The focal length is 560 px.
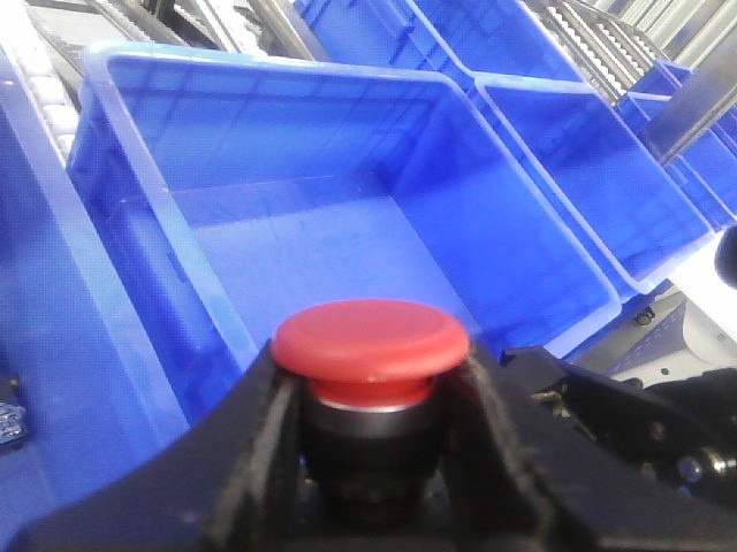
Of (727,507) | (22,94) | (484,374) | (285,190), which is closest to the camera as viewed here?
(484,374)

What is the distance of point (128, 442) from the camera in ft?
0.90

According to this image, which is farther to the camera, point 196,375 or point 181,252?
point 196,375

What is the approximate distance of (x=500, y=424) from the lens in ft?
0.29

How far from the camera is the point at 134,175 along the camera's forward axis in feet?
1.06

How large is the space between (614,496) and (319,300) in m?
0.51

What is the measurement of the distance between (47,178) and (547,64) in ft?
3.37

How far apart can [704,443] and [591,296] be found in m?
0.46

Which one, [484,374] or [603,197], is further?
[603,197]

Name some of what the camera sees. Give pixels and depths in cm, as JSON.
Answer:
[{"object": "empty blue box", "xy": [301, 230], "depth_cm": 61.0}, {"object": "red button", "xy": [372, 338], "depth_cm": 10.8}]

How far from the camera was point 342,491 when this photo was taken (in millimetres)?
109

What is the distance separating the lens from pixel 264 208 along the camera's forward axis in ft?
1.95

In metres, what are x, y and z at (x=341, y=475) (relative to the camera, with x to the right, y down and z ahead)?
(-0.005, 0.043, 0.108)

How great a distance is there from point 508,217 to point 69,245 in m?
0.47

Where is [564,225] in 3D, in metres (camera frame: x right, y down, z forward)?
(0.209, -0.026, 0.607)

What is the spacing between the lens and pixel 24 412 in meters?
0.34

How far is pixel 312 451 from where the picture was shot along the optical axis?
110mm

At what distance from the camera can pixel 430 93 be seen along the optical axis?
2.138 feet
